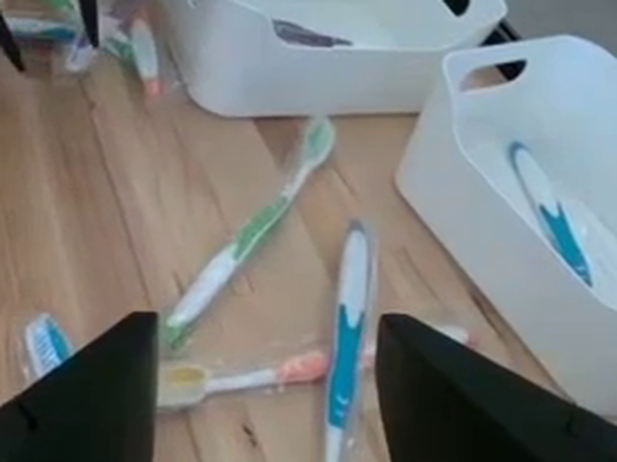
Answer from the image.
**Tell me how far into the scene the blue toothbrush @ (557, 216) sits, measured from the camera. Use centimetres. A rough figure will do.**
46 cm

